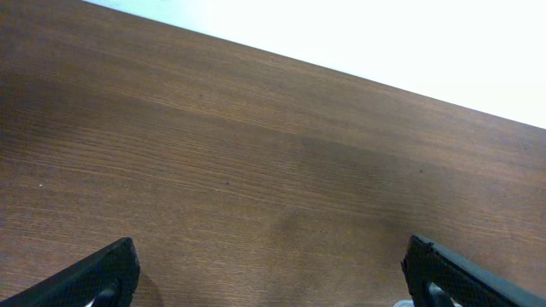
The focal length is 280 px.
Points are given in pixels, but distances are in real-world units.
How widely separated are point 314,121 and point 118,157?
0.865ft

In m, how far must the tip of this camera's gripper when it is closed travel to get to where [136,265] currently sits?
0.048

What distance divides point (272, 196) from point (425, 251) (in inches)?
10.35

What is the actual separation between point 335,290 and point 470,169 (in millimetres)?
327

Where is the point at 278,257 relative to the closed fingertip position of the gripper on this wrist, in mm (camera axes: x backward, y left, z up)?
(-213, -6, -82)

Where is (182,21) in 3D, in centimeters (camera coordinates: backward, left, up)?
(-42.2, 14.1, 20.3)

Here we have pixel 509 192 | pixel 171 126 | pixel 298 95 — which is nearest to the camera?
pixel 171 126

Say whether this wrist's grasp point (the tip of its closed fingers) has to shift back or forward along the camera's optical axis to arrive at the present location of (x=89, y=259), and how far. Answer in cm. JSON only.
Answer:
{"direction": "back", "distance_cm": 1.9}

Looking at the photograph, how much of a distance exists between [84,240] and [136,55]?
0.249 metres

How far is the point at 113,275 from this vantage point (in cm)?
8.1

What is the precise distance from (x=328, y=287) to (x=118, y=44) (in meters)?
0.418

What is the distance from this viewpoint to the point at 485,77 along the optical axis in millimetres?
472

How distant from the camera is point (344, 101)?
45.2cm

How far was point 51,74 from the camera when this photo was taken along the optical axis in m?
0.336

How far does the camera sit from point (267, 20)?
0.411 metres

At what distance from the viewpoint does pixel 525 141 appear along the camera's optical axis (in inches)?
21.29

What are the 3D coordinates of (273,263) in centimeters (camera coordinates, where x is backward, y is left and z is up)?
(-30.4, 0.0, -12.1)

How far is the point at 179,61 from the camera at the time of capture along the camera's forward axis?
0.398m

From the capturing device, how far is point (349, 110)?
44.6 cm

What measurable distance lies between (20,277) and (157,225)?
116 mm

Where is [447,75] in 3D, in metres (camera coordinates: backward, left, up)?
(-0.474, -0.300, 0.136)

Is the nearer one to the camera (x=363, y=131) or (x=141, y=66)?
(x=141, y=66)

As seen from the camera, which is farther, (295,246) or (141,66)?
(141,66)

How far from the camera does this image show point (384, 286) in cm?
32.7

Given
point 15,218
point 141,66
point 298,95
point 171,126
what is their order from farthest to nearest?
point 298,95 → point 141,66 → point 171,126 → point 15,218

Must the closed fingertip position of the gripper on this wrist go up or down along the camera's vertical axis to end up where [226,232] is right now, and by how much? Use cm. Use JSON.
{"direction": "down", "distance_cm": 5.3}
